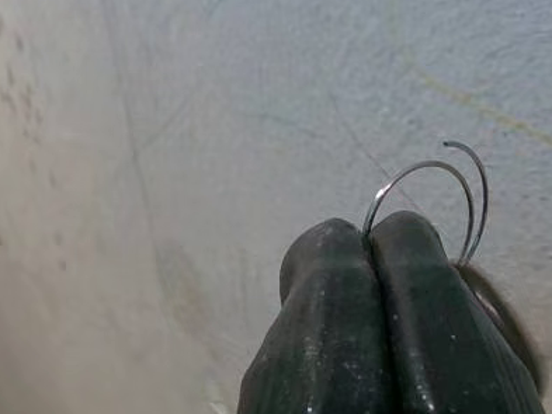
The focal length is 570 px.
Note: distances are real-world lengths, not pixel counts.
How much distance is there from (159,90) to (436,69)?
0.16 metres

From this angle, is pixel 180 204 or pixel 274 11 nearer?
pixel 274 11

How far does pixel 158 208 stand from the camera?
1.035 feet

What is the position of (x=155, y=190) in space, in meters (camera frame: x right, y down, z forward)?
(-0.064, -0.009, 0.312)

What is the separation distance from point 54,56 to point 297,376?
14.31 inches

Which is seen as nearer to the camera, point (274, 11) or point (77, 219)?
point (274, 11)

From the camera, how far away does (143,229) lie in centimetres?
33.9

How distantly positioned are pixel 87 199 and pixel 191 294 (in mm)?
134

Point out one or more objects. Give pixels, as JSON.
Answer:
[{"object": "key ring", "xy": [441, 194]}]

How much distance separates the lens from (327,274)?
7.4 centimetres

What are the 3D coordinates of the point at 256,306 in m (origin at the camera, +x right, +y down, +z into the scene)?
(-0.009, 0.046, 0.263)

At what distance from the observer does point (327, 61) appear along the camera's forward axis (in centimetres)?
18.5

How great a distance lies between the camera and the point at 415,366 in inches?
2.36

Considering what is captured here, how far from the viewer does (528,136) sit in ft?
0.45

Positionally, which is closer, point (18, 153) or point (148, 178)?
point (148, 178)

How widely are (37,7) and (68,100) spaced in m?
0.06

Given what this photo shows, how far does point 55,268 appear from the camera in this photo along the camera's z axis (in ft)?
1.71

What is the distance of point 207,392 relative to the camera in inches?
13.05
